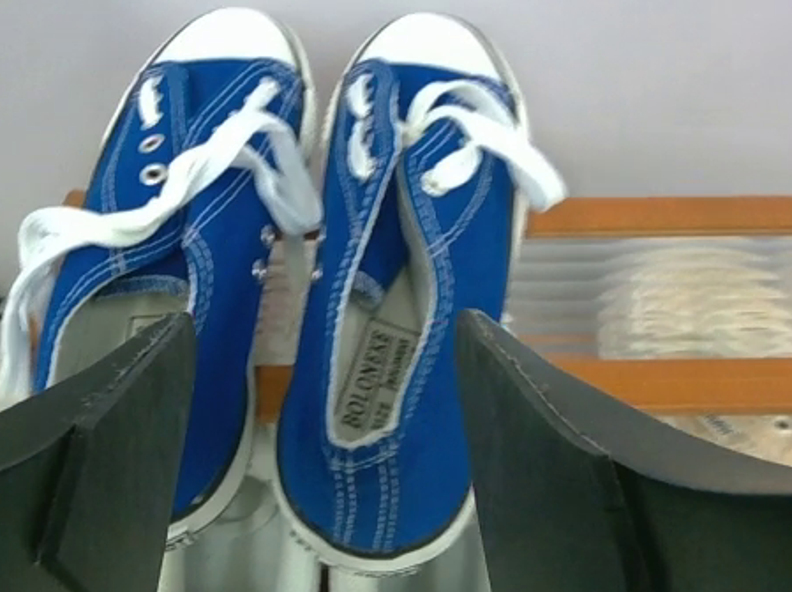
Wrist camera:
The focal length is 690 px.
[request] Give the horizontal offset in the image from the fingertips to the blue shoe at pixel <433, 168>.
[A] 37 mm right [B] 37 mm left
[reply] [A] 37 mm right
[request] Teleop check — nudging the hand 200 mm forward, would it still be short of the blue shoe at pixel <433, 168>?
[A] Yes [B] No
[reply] [B] No
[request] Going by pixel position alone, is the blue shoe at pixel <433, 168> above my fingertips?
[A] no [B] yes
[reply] [B] yes
